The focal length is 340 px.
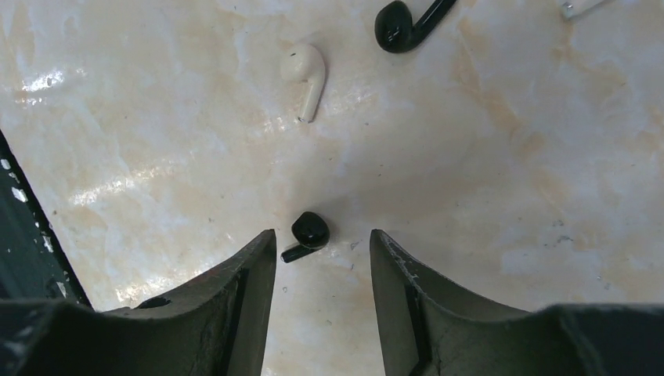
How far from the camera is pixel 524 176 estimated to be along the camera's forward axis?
5.37 inches

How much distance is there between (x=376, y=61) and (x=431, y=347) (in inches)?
4.35

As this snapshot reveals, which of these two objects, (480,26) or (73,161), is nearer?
(480,26)

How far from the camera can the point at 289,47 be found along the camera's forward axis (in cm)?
14.4

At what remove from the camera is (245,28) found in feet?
0.477

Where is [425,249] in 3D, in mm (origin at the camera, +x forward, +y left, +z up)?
(154, -42, -27)

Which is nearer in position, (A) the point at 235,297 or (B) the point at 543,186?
(A) the point at 235,297

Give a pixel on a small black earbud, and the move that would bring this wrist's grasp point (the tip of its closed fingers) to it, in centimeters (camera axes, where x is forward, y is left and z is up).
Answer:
[308,233], offset (0.7, 0.7, 0.1)

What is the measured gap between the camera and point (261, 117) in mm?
155

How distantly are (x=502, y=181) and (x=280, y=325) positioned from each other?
5.22 inches

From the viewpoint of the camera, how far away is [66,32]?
6.50 inches

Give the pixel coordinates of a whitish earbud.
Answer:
[304,73]

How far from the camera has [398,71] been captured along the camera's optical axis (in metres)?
0.137

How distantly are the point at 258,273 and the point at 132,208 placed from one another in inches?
4.61

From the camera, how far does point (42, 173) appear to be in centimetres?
19.3

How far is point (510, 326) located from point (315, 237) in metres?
0.119

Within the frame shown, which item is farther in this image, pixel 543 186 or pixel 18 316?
pixel 543 186

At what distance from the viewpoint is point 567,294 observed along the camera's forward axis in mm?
145

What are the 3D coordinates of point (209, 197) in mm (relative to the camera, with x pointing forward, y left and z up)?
(172, 62, -4)
